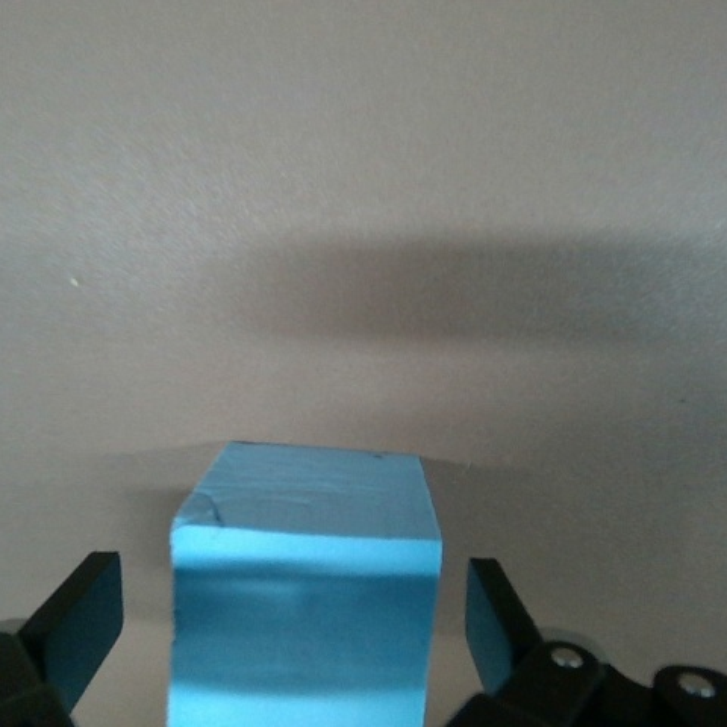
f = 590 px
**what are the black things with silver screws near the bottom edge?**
gripper fingers

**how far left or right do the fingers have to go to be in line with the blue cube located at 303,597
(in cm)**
right by 0.4 cm

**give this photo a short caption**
a blue block between gripper jaws

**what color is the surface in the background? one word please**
gray

